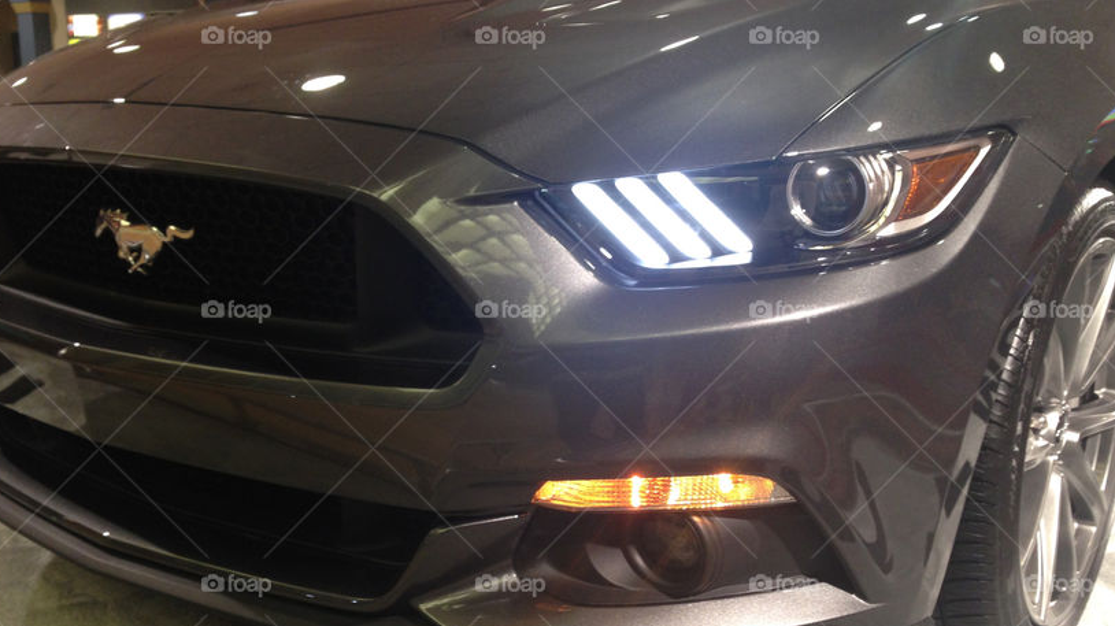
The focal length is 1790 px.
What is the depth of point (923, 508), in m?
2.251
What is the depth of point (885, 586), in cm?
226.4
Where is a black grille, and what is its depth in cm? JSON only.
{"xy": [222, 263], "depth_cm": 243.5}
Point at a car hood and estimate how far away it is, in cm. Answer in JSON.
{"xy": [537, 58], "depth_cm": 231.3}
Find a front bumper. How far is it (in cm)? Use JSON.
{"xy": [537, 419], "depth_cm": 213.6}
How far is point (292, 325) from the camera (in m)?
2.355
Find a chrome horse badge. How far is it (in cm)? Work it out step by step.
Location: (137, 239)
Edges: (96, 226), (189, 239)
Size in the image = √((189 - 96)² + (239 - 226)²) = 94 px
Physical size ≈ 13.0 cm
Depth = focal length · physical size / size in the image = 1790 · 13.0 / 94 = 247.6 cm
